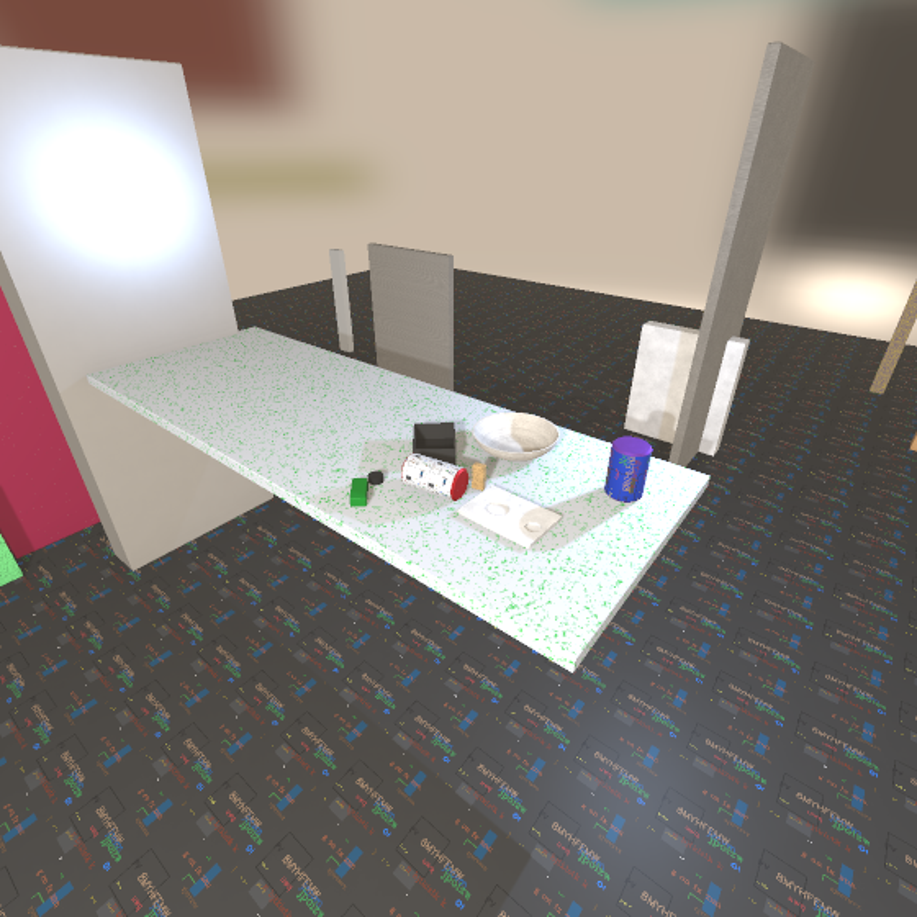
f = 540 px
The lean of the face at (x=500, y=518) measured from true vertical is 85 degrees.
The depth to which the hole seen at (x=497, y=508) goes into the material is 0.4 centimeters.
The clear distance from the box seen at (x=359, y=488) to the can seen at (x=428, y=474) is 6.8 centimeters.
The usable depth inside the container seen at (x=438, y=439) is 4.0 centimeters.
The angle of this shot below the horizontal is 31 degrees.
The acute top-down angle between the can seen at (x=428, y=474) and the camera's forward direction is 60 degrees.
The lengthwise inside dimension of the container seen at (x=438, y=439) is 11.7 centimeters.
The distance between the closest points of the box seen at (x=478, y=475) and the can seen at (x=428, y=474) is 1.1 centimeters.
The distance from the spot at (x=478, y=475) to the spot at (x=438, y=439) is 22.6 centimeters.
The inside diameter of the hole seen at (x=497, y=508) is 4.5 centimeters.
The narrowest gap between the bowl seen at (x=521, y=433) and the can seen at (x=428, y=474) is 10.1 centimeters.
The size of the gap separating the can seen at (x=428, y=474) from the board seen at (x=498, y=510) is 2.1 centimeters.
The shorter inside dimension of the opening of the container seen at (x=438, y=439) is 8.8 centimeters.
